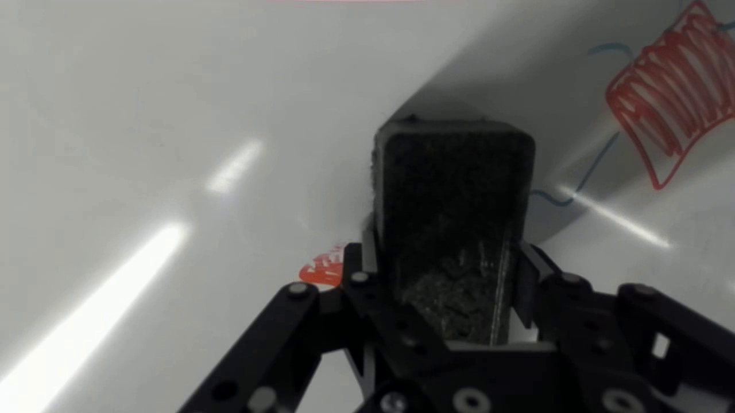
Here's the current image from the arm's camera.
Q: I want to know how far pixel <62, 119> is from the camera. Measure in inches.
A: ~5.7 in
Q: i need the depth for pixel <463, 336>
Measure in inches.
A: ~5.7 in
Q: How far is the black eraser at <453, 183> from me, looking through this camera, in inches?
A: ~5.1 in
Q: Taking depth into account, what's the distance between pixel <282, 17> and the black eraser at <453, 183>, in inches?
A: ~3.3 in
